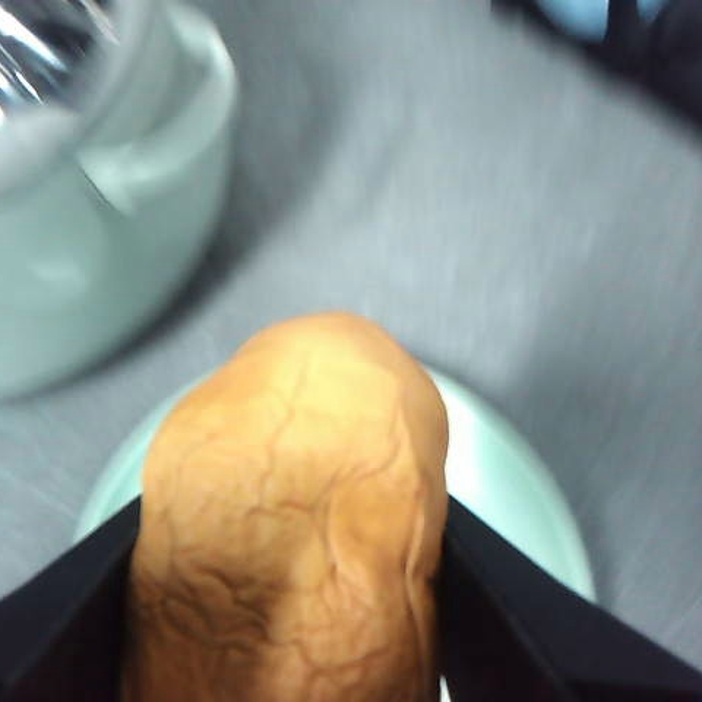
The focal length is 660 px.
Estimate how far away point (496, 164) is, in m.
0.336
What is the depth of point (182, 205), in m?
0.280
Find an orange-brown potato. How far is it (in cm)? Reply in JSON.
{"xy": [287, 555], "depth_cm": 8.2}
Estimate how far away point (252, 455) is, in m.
0.087
